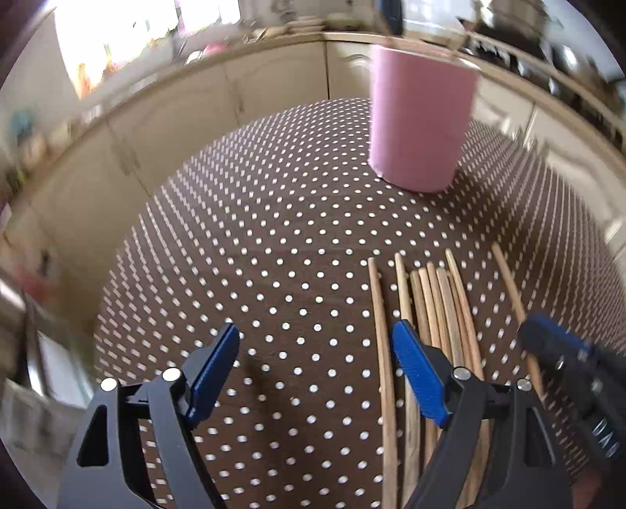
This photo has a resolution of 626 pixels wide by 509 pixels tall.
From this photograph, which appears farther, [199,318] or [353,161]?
[353,161]

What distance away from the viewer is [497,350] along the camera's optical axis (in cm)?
10.7

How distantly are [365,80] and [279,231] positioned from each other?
0.866 m

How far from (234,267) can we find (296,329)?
0.197 feet

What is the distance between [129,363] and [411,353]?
174 mm

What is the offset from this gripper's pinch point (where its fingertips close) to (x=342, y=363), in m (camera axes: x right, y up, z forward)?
(0.014, -0.018, -0.014)

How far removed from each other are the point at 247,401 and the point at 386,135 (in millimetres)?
186

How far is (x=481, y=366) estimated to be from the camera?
0.101 metres

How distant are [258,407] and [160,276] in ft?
0.390

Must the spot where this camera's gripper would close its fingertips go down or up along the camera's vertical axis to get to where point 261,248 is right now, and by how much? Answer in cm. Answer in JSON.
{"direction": "up", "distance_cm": 4.3}

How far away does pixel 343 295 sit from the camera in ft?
0.452

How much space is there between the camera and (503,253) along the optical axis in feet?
0.467

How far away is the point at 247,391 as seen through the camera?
0.363ft

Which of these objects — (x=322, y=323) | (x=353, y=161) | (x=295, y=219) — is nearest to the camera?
(x=322, y=323)

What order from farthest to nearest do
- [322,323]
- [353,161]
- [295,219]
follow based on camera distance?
[353,161], [295,219], [322,323]

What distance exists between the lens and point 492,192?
0.585 feet

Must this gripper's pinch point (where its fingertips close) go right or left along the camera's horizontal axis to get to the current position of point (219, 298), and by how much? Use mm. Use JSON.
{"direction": "left", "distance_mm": 60}

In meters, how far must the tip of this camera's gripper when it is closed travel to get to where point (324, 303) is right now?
0.013

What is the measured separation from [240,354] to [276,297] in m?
0.040

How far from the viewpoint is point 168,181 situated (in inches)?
8.86

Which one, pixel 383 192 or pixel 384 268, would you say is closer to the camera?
pixel 384 268

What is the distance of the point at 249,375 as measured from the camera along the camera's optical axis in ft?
0.378

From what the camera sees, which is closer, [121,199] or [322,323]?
[322,323]

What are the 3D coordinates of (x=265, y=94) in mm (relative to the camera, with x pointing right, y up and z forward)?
(-191, 645, 752)

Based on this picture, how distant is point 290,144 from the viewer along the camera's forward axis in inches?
9.17

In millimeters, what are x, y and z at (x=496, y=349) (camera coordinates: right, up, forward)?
(109, -53, 108)

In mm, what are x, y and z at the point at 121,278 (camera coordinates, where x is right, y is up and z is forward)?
(-166, -14, 157)
